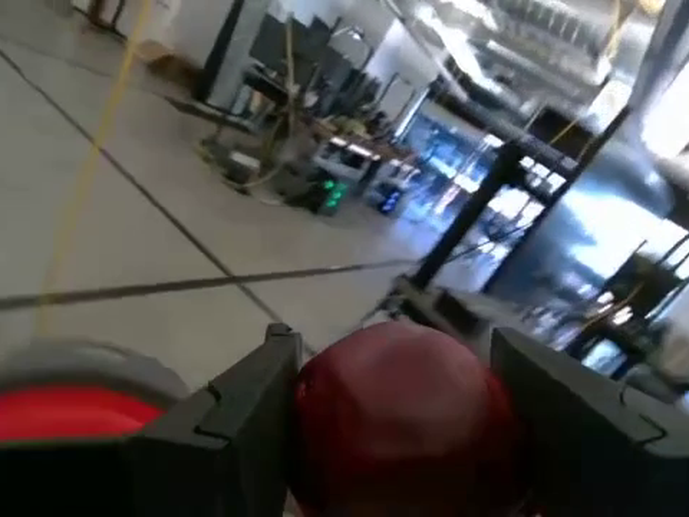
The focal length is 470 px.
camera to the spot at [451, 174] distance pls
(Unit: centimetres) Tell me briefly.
564 cm from the camera.
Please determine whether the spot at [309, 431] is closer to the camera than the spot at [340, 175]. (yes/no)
Yes.
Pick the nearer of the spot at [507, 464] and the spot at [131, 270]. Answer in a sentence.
That's the spot at [507, 464].
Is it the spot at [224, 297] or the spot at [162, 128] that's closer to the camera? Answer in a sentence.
I'd say the spot at [224, 297].
